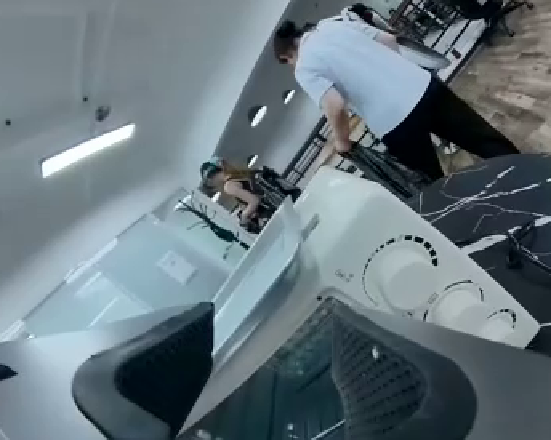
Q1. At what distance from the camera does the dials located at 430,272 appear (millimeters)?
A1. 131 mm

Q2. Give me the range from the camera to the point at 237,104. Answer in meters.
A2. 3.181 m

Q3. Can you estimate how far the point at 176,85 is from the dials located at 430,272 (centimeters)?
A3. 394.7 cm

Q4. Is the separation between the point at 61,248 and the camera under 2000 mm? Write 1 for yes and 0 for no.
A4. 0

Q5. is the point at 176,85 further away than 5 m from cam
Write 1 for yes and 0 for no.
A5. 0

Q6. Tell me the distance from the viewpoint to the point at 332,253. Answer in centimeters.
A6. 14.7 cm

